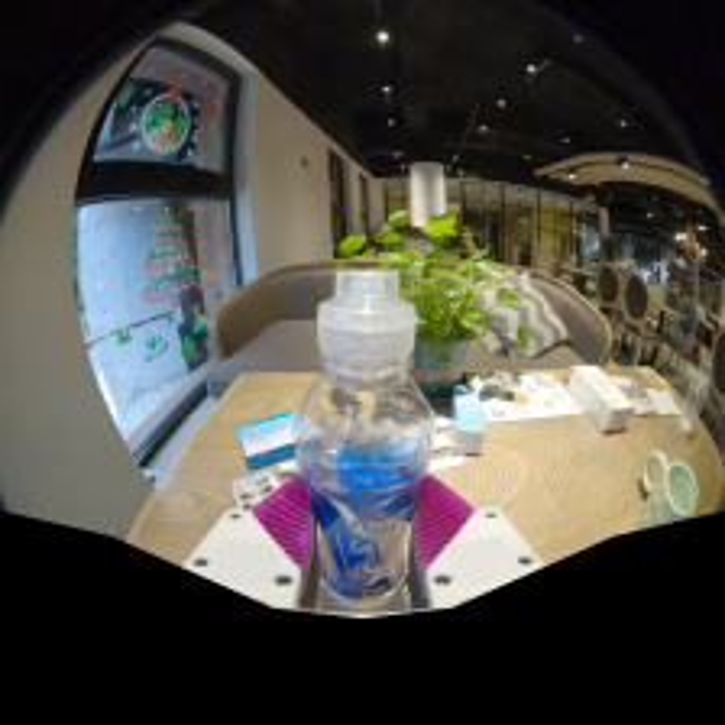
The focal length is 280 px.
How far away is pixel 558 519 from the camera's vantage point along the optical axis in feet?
0.731

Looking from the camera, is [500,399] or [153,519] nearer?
[153,519]

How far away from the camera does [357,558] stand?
10.4 cm

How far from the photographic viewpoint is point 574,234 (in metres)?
4.605

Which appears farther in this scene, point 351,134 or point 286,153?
point 351,134

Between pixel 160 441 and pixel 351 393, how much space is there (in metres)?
1.137

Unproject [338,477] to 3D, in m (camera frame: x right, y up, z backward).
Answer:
(-0.009, -0.039, -0.089)

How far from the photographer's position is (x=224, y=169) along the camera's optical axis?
1214mm

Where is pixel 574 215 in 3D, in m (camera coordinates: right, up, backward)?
(4.851, 3.362, -4.405)

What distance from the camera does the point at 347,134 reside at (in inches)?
124.91

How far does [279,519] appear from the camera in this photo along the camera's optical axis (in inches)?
3.71

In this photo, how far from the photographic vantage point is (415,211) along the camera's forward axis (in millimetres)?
4536

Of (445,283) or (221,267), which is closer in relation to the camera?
(445,283)

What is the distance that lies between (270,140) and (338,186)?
234.5 centimetres

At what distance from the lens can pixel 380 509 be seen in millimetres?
94

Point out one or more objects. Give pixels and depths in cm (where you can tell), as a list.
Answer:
- pale green cup (671, 490)
- white tissue box (603, 399): 34.4 cm
- blue card (267, 435): 35.8 cm
- wooden table (551, 487): 27.0 cm
- leafy potted plant (438, 286): 38.6 cm
- clear plastic water bottle (364, 438)

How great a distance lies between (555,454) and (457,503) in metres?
0.326

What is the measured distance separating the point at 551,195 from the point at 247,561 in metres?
7.168
